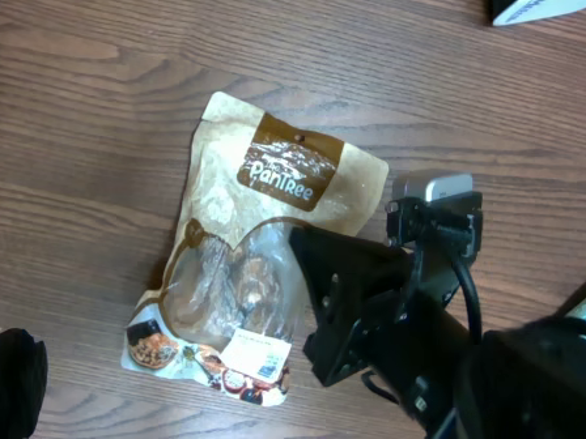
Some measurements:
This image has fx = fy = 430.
With the brown snack pouch as the fixed target, is the white label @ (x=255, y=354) moved down or up in the image?

Up

Would a finger opening of 0.021 meters be wide enough for the white label?

Nope

